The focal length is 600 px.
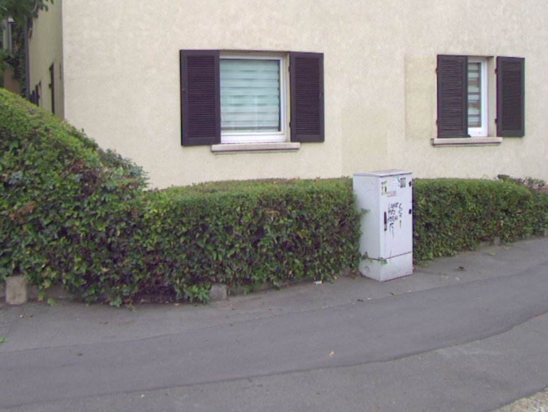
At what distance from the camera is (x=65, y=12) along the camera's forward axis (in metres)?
7.53

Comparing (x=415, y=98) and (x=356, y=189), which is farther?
(x=415, y=98)

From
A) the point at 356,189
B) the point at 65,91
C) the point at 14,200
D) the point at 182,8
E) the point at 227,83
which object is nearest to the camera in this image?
the point at 14,200

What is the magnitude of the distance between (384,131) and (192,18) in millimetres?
3526

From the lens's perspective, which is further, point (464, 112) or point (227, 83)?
point (464, 112)

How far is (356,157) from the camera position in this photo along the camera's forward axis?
960 centimetres

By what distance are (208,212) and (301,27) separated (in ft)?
16.0

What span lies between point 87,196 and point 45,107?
38.4 inches

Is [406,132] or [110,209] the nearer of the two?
[110,209]

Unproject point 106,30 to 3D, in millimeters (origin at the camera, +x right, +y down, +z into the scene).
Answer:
(-2259, -2269, 7770)

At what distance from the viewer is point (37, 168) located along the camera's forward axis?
4625mm

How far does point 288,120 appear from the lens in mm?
9211

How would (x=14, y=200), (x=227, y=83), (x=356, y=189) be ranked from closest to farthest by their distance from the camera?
(x=14, y=200)
(x=356, y=189)
(x=227, y=83)

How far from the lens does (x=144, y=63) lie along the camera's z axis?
8051 mm

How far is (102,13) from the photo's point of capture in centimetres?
774

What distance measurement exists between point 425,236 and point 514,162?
438 cm

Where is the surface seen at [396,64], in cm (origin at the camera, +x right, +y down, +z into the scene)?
(192, -217, 978)

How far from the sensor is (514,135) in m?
10.9

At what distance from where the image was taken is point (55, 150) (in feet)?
15.0

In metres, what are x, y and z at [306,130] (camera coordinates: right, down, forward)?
(0.48, -1.10, 9.18)

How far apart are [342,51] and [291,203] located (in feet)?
15.0

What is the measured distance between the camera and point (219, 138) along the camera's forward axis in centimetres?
856

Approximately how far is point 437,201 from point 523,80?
4.56 metres
